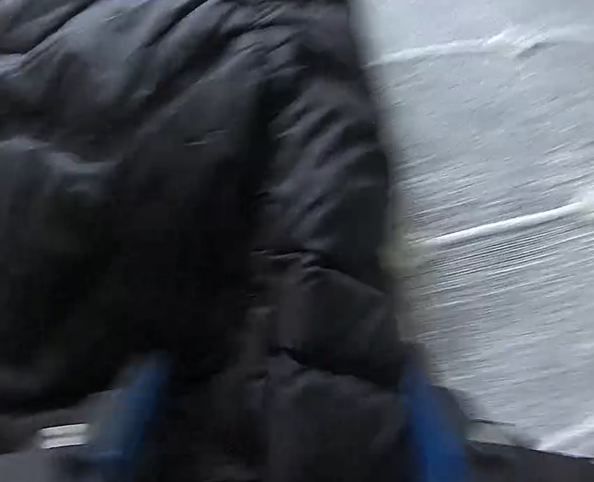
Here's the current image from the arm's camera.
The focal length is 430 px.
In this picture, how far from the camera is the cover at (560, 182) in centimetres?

about 12.1 cm

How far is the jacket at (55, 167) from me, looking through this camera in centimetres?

about 9.9 cm

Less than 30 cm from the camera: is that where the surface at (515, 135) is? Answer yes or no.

yes

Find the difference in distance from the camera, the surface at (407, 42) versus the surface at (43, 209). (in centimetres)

about 4.8 cm

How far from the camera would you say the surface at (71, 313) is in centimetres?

about 10.0 cm

